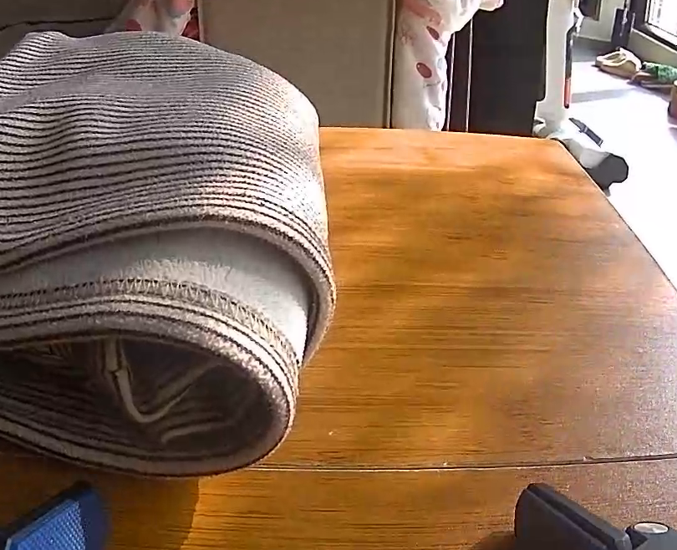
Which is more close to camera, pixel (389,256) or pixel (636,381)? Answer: pixel (636,381)
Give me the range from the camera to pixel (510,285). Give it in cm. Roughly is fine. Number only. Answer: 24
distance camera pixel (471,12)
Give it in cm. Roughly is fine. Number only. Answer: 77
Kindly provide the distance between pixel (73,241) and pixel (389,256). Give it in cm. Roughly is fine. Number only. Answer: 14
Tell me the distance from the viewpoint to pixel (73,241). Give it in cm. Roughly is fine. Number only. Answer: 15
